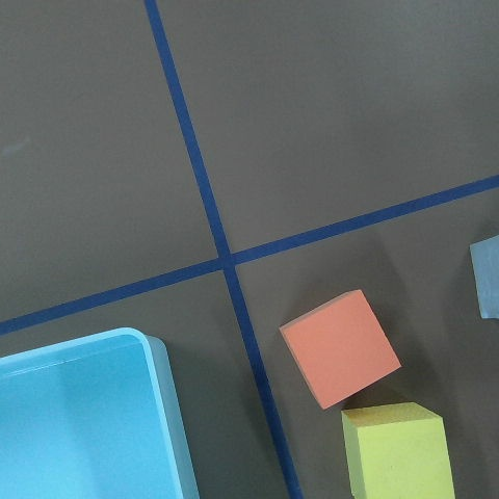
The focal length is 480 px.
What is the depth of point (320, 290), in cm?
39.6
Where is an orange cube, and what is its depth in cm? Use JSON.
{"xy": [341, 348], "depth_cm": 33.3}
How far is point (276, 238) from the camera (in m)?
0.399
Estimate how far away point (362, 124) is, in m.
0.413
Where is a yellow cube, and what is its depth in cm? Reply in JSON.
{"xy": [394, 442], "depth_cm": 32.3}
